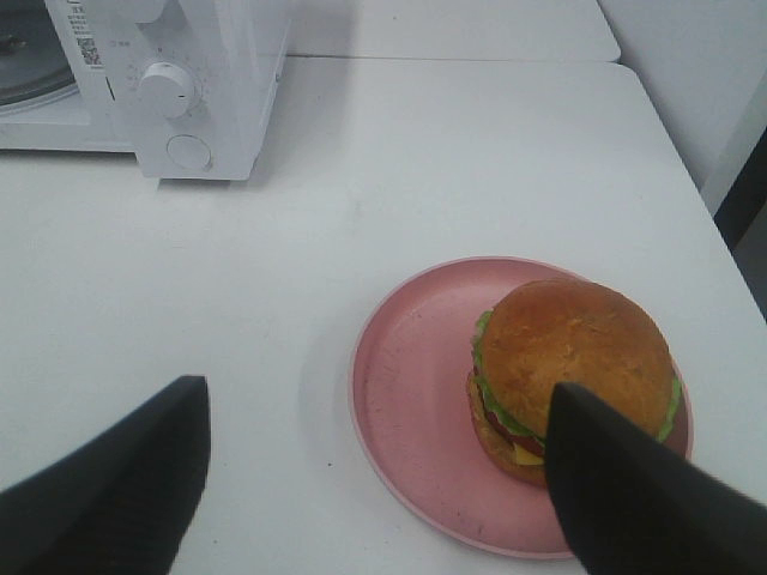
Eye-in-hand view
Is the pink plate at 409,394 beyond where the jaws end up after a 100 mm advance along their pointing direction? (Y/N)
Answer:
Y
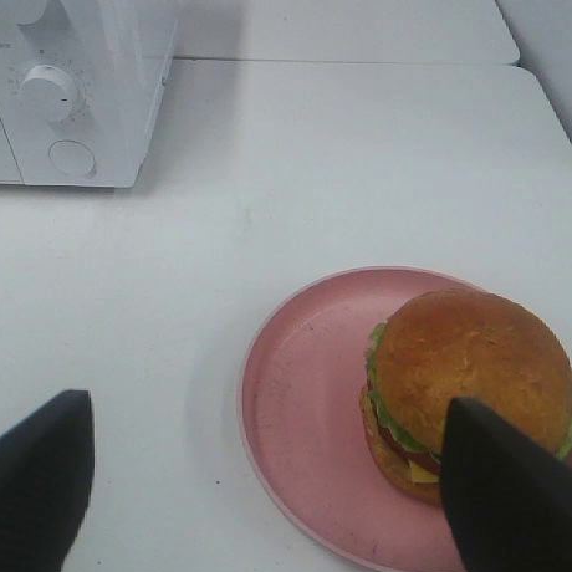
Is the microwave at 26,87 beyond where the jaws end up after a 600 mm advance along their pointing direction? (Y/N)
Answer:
N
